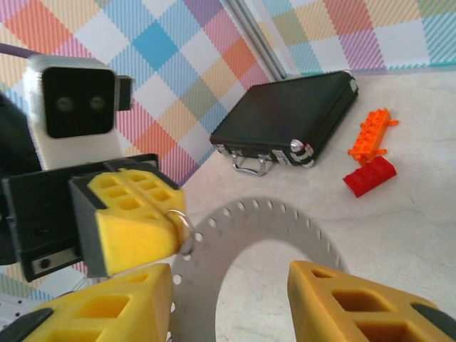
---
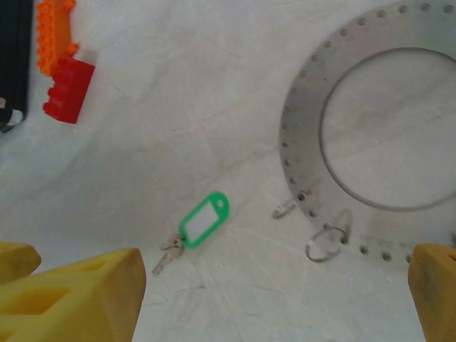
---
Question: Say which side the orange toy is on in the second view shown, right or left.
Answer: left

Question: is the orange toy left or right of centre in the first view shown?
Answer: right

